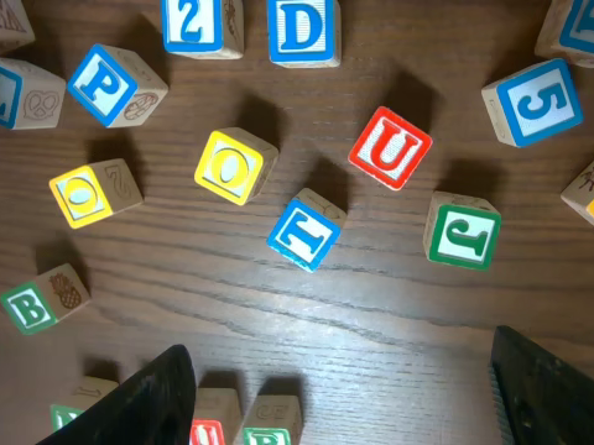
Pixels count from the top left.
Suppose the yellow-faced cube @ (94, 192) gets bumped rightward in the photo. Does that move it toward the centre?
yes
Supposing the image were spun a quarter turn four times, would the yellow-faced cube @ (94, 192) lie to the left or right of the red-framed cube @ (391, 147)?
left
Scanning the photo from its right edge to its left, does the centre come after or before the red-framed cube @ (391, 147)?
after
